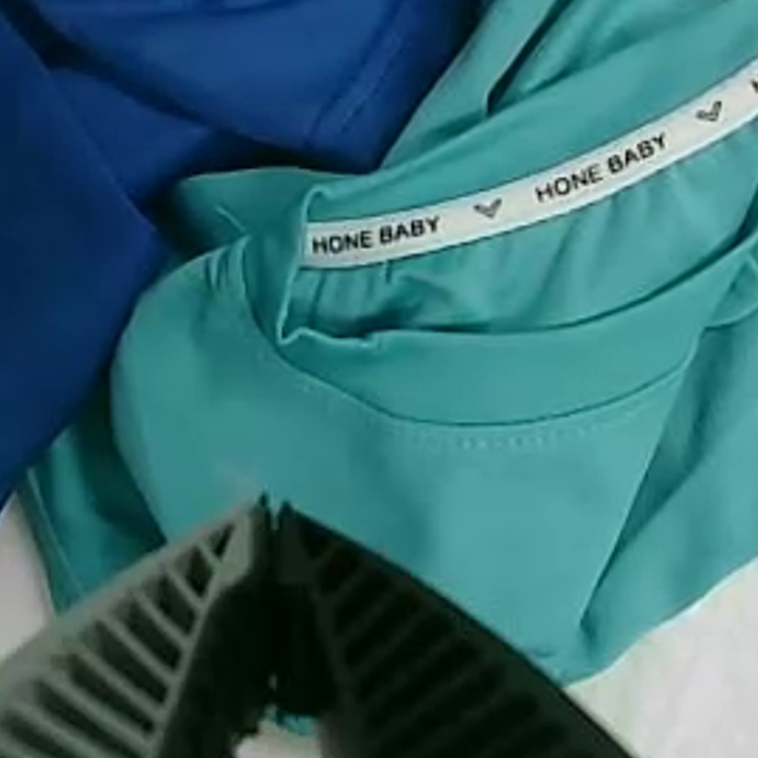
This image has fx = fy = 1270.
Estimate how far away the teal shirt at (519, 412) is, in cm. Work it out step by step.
True size ≈ 12.0 cm
Edges: (359, 176), (661, 621)
Apparent size = √((661 − 359)² + (621 − 176)²) = 538 px
Distance from the camera = focal length × true size / apparent size = 1270 × 12.0 / 538 = 28.3 cm
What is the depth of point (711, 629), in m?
0.289
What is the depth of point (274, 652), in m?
0.122
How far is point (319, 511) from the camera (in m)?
0.272
